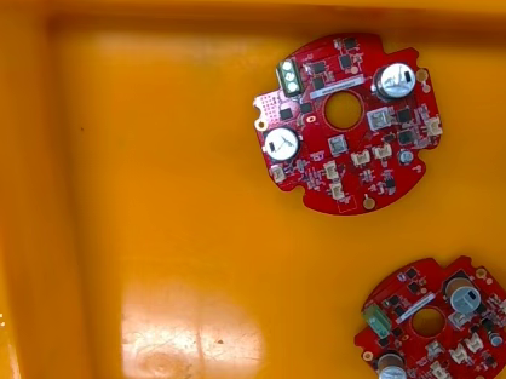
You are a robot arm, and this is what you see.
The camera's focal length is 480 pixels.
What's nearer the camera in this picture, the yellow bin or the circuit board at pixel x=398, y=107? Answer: circuit board
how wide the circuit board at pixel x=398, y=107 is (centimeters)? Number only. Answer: 9.0
